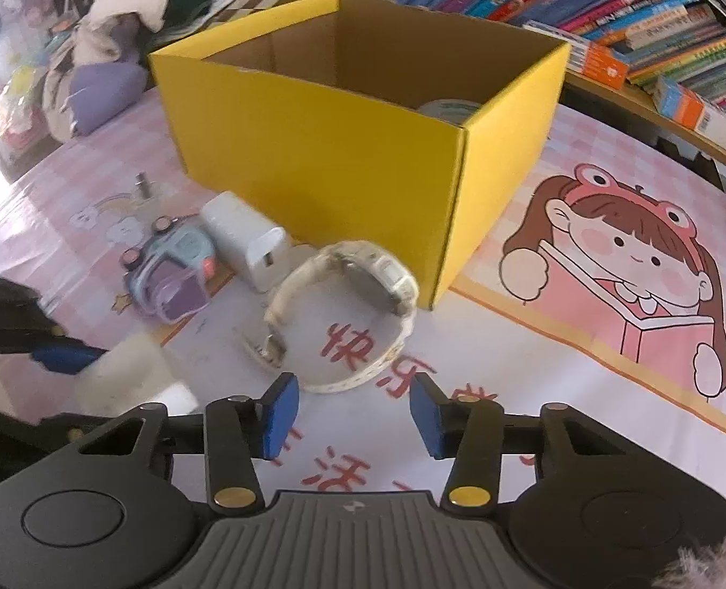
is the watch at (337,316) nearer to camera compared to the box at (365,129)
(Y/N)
N
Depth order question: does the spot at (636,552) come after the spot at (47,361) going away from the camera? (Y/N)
N
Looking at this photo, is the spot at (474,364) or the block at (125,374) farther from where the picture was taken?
spot at (474,364)
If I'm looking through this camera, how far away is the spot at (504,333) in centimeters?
22.2
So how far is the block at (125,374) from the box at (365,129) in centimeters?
15.8
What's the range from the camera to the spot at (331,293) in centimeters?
23.9
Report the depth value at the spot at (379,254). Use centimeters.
19.7
